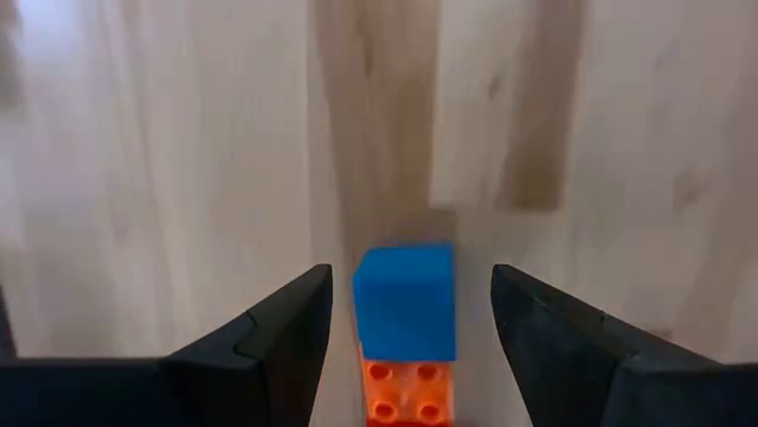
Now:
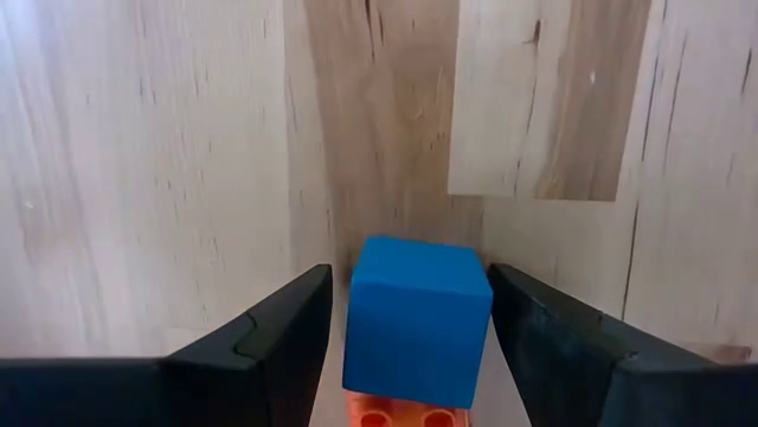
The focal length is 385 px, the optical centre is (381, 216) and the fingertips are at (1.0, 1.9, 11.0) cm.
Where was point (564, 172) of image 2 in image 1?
[519, 189]
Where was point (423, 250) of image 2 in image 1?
[409, 250]
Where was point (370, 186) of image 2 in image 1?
[370, 200]
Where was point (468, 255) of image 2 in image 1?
[443, 253]
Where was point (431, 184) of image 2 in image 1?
[416, 200]
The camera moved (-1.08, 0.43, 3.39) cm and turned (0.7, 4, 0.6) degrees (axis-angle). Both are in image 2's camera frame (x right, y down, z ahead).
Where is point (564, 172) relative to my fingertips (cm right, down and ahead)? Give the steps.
Same point in image 1: (519, 189)
Lens distortion: small
With the camera's turn undone = (519, 189) rotated by (-0.7, -4, -0.6) degrees = (489, 193)
Disparity in x = 489 - 564 = -75 px
Pixels from centre = 489 - 381 = 108 px
Depth = (focal length * move right - pixels from centre * move ahead) / disparity = (385 * (-1.08) - 108 * 3.39) / (-75) = (-415.8 - 366.12) / (-75) = -781.92 / (-75) = 10.4 cm
Right of the camera = (x - centre x) * depth / focal length = (564 - 381) * 10.4 / 385 = 4.9 cm
Down from the camera = (y - centre y) * depth / focal length = (172 - 216) * 10.4 / 385 = -1.2 cm
From the fingertips = (right, down, depth) - fingertips = (4.9, -1.2, 10.4) - (1.0, 1.9, 11.0) = (3.9, -3.1, -0.6) cm
Would the fingertips close on that exact spot? no
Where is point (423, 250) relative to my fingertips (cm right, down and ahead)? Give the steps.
Same point in image 1: (409, 250)
Lens distortion: small
With the camera's turn undone = (409, 250) rotated by (-0.7, -4, -0.6) degrees = (382, 254)
Disparity in x = 382 - 423 = -41 px
Pixels from centre = 382 - 381 = 1 px
Depth = (focal length * move right - pixels from centre * move ahead) / disparity = (385 * (-1.08) - 1 * 3.39) / (-41) = (-415.8 - 3.39) / (-41) = -419.19 / (-41) = 10.2 cm
Right of the camera = (x - centre x) * depth / focal length = (423 - 381) * 10.2 / 385 = 1.1 cm
Down from the camera = (y - centre y) * depth / focal length = (250 - 216) * 10.2 / 385 = 0.9 cm
From the fingertips = (right, down, depth) - fingertips = (1.1, 0.9, 10.2) - (1.0, 1.9, 11.0) = (0.1, -1.0, -0.8) cm
Would the fingertips close on that exact spot? maybe
